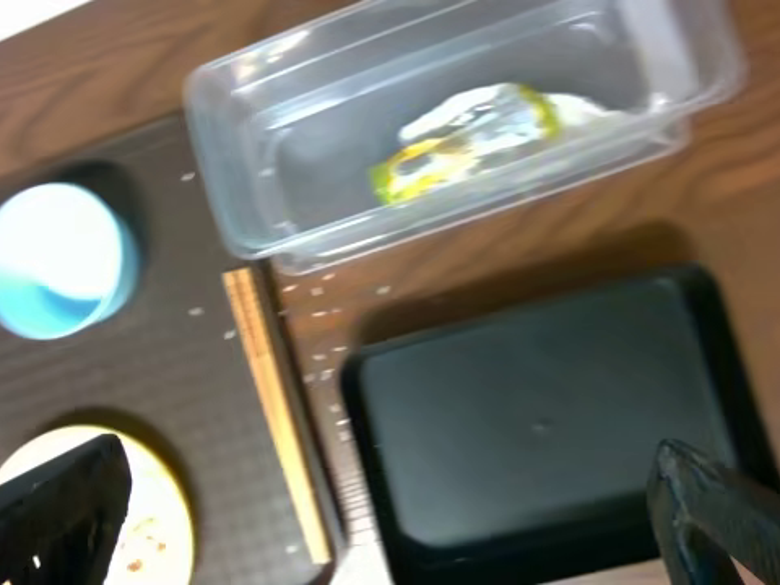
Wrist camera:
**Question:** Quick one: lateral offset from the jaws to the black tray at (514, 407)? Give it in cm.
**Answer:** 9.7 cm to the right

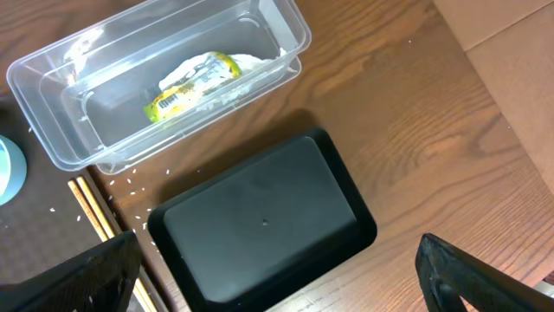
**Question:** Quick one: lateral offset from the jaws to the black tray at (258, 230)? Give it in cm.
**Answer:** 2.5 cm to the left

